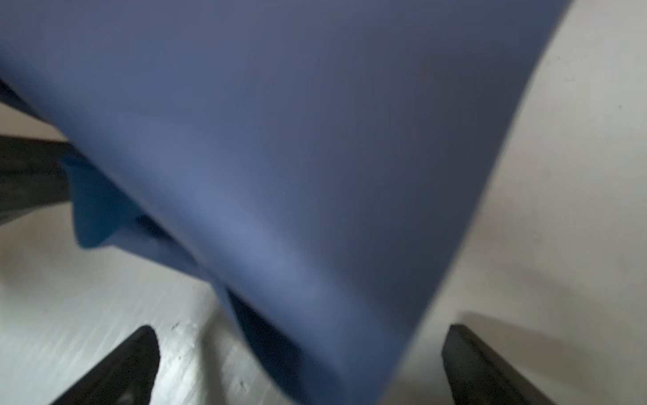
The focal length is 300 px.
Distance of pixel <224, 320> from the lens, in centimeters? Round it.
11 cm
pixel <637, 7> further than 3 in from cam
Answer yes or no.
yes
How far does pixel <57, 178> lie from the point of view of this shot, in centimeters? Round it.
8 cm
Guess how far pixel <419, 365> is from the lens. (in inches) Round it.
4 in
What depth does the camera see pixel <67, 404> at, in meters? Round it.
0.06 m
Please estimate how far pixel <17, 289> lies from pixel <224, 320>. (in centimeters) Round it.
9 cm
